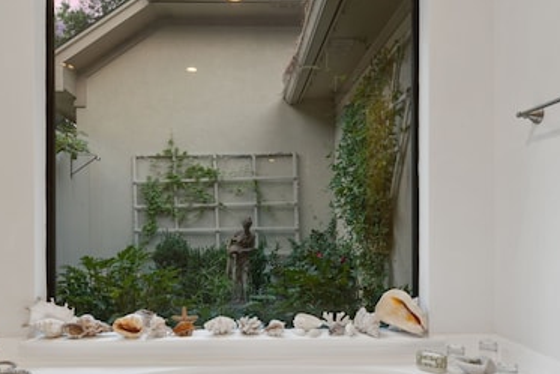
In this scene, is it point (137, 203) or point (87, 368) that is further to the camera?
point (137, 203)

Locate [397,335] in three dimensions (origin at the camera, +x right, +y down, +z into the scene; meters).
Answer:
(0.46, 0.59, 2.02)

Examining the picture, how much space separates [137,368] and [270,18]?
154 centimetres

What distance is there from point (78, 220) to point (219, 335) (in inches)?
30.5

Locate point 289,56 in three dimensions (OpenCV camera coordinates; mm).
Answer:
(34, -568, 2207)

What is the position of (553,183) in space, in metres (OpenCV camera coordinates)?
(0.87, -0.01, 1.68)

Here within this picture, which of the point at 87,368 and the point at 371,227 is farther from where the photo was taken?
the point at 371,227

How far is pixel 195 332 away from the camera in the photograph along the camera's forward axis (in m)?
2.03

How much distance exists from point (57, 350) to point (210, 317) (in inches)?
24.5

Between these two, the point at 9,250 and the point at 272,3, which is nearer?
the point at 9,250

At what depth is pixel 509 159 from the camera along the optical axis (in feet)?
6.36

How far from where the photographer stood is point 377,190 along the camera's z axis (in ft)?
7.31

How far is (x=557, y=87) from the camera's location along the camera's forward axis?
167cm

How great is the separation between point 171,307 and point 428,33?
5.06 feet

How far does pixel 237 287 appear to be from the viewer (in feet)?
7.09

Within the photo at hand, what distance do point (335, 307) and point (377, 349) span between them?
0.95 ft

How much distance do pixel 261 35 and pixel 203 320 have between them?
1260mm

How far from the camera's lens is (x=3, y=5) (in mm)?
1876

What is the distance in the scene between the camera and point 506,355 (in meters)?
1.89

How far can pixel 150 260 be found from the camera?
6.96 ft

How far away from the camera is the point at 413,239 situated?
220 centimetres
